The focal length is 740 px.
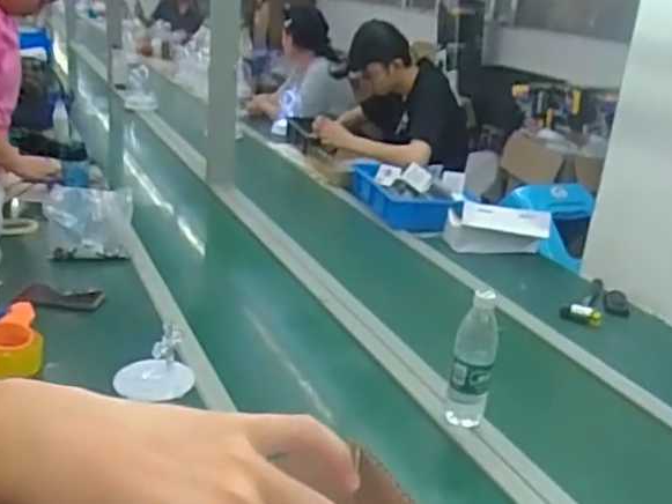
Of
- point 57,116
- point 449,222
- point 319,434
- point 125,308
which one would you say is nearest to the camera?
point 319,434

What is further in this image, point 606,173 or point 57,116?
point 57,116

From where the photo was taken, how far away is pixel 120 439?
28.8 centimetres

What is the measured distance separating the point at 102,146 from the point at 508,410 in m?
1.77

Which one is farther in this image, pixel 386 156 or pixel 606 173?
pixel 386 156

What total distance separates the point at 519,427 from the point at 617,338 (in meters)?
0.52

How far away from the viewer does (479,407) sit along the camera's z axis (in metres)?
1.19

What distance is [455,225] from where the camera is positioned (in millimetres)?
1959

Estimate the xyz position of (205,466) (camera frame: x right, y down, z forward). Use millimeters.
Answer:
(-51, 84, 291)

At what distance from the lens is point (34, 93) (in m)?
2.60

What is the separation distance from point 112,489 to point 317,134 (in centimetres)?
237.9

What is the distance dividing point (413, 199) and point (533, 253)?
0.36 metres

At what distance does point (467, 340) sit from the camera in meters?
1.19

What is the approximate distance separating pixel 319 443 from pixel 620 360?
4.868 feet

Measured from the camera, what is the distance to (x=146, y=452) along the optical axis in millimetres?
286

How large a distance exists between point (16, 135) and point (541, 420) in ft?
6.78

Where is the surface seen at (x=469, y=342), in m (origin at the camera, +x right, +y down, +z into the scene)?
(0.212, 0.144, 1.190)

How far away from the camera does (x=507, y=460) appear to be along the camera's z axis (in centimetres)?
113.2

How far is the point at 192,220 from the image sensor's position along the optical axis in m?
2.17

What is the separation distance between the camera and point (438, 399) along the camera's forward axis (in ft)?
4.12

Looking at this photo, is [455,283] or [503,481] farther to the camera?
[455,283]

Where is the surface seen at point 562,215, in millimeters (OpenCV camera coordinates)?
(702, -113, 2326)

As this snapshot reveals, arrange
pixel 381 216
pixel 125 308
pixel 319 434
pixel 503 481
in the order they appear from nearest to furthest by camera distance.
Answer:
pixel 319 434 → pixel 503 481 → pixel 125 308 → pixel 381 216
